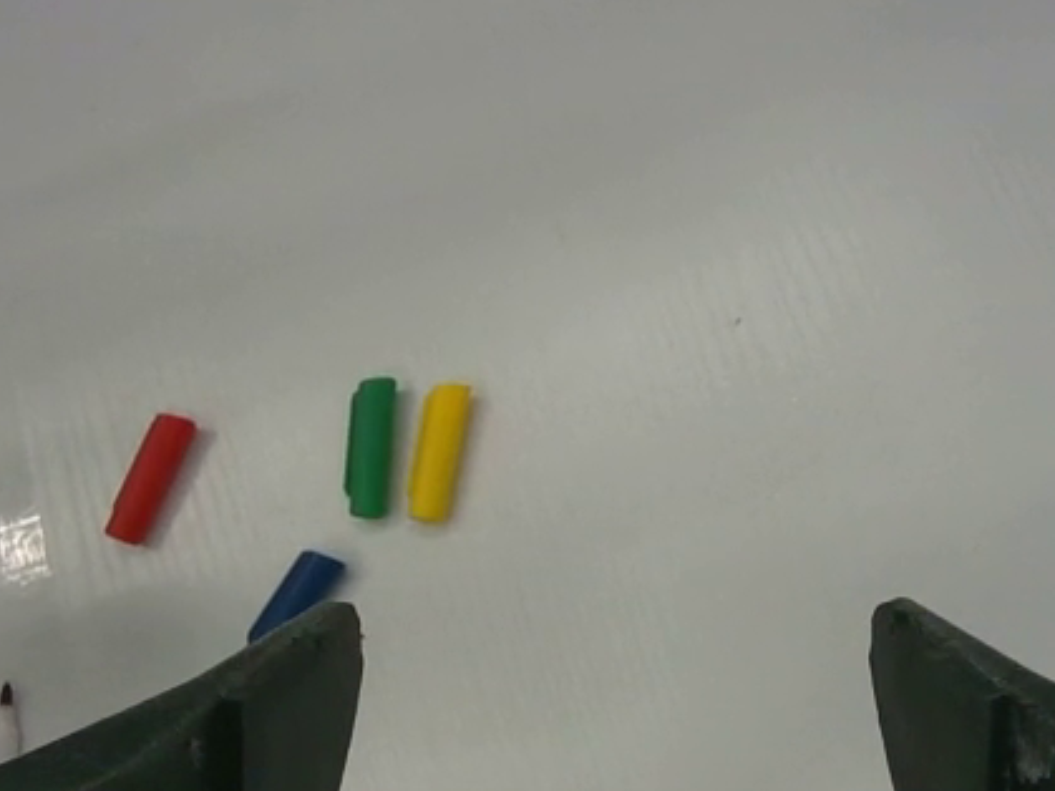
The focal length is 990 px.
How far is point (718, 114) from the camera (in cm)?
30.9
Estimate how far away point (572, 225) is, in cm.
30.8
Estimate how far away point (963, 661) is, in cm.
11.4
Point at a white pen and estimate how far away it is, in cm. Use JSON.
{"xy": [8, 731], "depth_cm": 29.5}
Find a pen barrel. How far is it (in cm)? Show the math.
Pixel: (444, 419)
Edge pixels: (426, 522), (451, 383)
Apparent size = sqrt((451 - 426)^2 + (522 - 383)^2) = 141 px
Physical size ≈ 4.2 cm
Distance = focal length * physical size / apparent size = 990 * 4.2 / 141 = 29.5 cm
